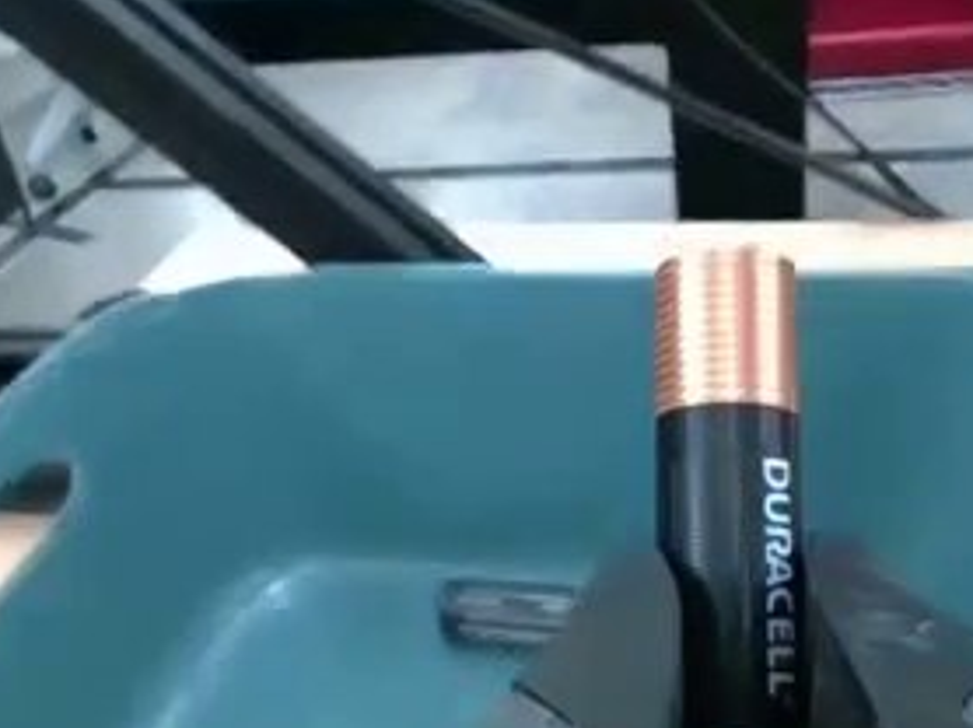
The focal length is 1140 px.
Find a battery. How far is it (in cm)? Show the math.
Position in the image: (729, 512)
Opposite edges: (660, 505), (800, 502)
Apparent size = sqrt((800 - 660)^2 + (505 - 502)^2) = 140 px
True size ≈ 1.3 cm
Distance = focal length * true size / apparent size = 1140 * 1.3 / 140 = 10.6 cm
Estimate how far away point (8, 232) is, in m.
2.31
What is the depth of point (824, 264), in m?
0.39
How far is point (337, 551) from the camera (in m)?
0.28
